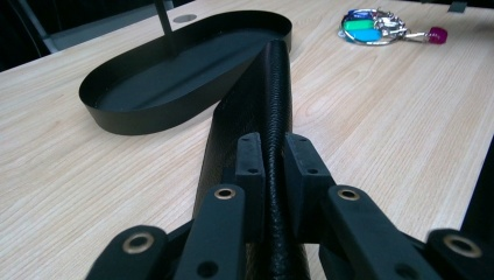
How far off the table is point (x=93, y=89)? It's 1.6 cm up.
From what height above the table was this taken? The camera is at 16.1 cm.
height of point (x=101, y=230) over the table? Its height is 0.0 cm.
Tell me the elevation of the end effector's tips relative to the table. The drop is 7.7 cm.
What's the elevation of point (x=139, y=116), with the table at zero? It's 2.3 cm up.
